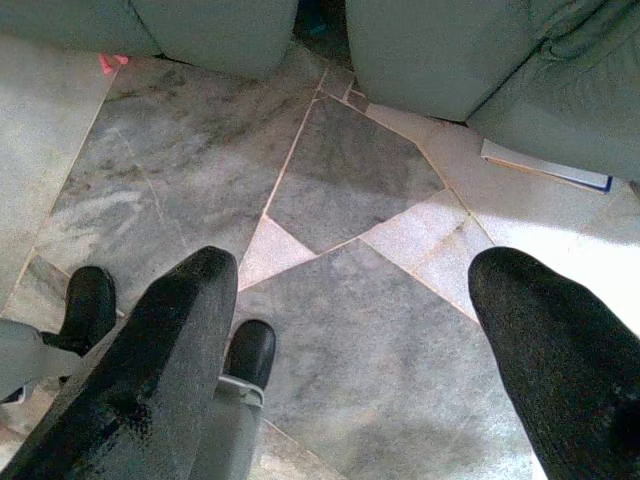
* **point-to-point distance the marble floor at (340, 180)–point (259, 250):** 17.2 cm
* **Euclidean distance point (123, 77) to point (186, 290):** 70.3 cm
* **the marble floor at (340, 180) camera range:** 65.7 cm
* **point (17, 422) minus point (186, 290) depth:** 54.8 cm
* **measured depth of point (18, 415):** 62.1 cm
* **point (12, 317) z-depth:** 62.5 cm
